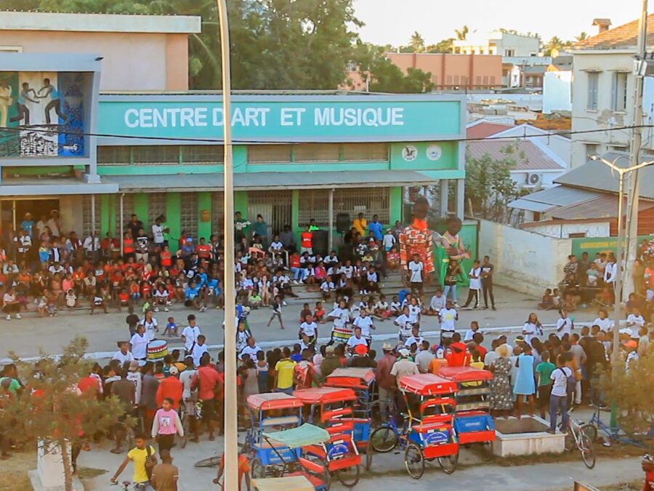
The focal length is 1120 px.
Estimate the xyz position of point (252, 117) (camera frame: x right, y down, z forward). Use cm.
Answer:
(-195, -334, 2920)

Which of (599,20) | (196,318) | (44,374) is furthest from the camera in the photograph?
(599,20)

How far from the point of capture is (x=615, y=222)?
31276 millimetres

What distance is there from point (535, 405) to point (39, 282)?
39.5 feet

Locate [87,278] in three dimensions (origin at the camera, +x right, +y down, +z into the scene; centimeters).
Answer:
(-548, 77, 2563)

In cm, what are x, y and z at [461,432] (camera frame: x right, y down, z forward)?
(201, 280, 1672)

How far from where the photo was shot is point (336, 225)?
98.4 feet

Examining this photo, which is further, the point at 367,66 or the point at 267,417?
the point at 367,66

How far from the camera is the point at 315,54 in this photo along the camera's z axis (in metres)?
49.8

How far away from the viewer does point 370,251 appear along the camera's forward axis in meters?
28.2

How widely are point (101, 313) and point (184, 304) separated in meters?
1.95

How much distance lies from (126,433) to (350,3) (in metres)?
36.9

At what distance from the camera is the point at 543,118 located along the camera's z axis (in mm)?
64982

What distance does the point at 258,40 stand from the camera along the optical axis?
48645 mm

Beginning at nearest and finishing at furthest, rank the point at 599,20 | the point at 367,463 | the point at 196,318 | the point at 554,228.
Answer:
the point at 367,463 < the point at 196,318 < the point at 554,228 < the point at 599,20

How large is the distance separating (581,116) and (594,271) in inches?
754

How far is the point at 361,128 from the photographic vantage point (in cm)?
3015

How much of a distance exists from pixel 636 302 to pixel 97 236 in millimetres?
12992

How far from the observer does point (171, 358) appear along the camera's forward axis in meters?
17.8

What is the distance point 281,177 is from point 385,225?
11.7 ft

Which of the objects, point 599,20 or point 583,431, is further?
point 599,20

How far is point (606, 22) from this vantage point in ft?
173

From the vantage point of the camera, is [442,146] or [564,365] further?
[442,146]
